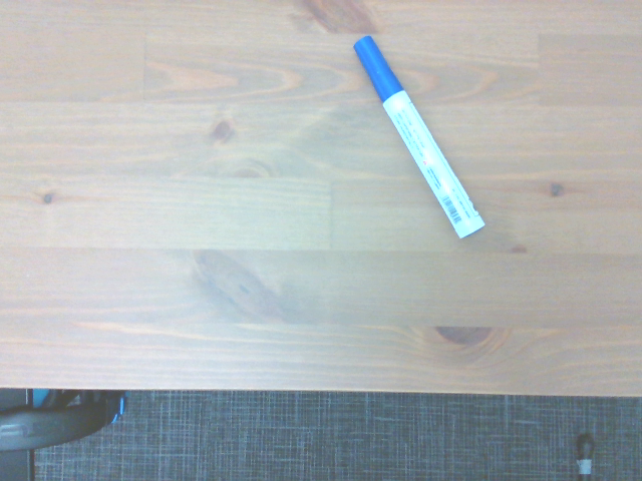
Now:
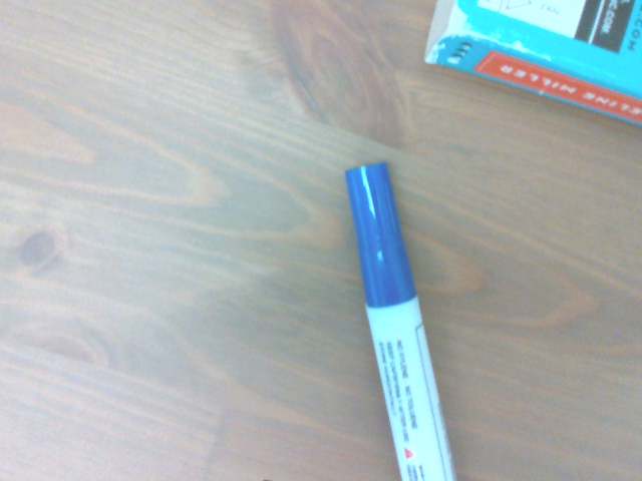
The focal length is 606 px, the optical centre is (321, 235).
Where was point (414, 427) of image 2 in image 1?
[423, 147]
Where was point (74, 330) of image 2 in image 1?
[248, 163]
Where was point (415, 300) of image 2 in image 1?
[404, 90]
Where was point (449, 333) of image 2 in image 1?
[429, 111]
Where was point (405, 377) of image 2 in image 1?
[411, 125]
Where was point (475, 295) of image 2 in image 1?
[435, 89]
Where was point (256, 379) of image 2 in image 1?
[341, 162]
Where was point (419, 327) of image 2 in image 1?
[410, 103]
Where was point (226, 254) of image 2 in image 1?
[309, 106]
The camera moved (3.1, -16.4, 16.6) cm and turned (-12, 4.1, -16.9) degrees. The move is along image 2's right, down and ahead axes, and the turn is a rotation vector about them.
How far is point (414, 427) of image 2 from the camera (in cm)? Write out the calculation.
Same point in image 1: (423, 147)
Lens distortion: small
With the camera's turn undone = (423, 147) rotated by (12, -4.1, 16.9) degrees = (424, 44)
Parallax in y = 44 - 427 = -383 px
Pixels from centre = 44 - 235 = -191 px
Depth = (focal length × move down - pixels from centre × move ahead) / parallax = (606 × (-16.4) - (-191) × 16.6) / (-383) = (-9938.4 - (-3170.6)) / (-383) = -6767.8 / (-383) = 17.7 cm
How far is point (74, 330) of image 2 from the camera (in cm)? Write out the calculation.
Same point in image 1: (248, 163)
Lens distortion: small
With the camera's turn undone = (248, 163) rotated by (12, -4.1, 16.9) degrees = (244, 3)
Parallax in y = 3 - 330 = -327 px
Pixels from centre = 3 - 235 = -232 px
Depth = (focal length × move down - pixels from centre × move ahead) / parallax = (606 × (-16.4) - (-232) × 16.6) / (-327) = (-9938.4 - (-3851.2)) / (-327) = -6087.2 / (-327) = 18.6 cm
